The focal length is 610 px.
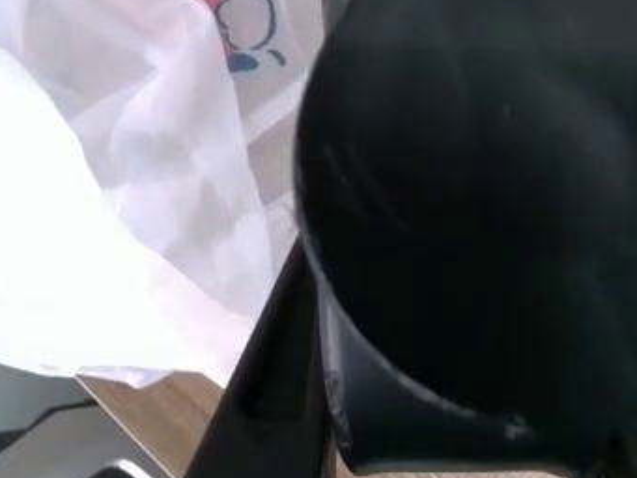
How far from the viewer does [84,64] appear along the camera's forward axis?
205 millimetres

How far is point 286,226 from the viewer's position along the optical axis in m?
0.219

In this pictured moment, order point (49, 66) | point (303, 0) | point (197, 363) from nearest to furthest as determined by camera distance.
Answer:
point (197, 363) → point (49, 66) → point (303, 0)

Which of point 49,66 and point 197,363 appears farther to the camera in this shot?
point 49,66

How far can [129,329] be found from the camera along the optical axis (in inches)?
6.21

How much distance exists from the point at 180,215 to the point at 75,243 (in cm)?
7.5

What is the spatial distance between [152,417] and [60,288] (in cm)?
6.4

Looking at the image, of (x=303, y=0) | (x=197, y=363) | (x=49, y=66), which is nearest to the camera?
(x=197, y=363)

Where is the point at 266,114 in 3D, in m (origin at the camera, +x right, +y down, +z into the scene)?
(-0.018, -0.045, 0.226)

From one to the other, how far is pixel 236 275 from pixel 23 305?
0.066 m

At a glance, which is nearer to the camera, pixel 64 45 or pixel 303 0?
pixel 64 45

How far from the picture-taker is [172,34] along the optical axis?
20.9cm

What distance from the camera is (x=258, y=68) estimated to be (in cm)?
23.1

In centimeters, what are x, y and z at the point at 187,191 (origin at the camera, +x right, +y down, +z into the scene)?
(-4.3, -1.6, 21.4)

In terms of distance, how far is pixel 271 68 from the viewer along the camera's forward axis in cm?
23.1

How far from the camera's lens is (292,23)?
236mm

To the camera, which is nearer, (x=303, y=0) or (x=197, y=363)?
(x=197, y=363)

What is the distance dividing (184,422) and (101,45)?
0.403 ft

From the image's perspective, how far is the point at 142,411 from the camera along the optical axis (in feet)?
0.651

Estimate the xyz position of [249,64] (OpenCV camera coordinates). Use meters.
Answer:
(-0.024, -0.064, 0.231)

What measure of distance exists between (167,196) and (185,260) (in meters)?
0.022

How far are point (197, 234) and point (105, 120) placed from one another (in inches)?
1.82

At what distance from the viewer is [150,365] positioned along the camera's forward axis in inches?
6.87
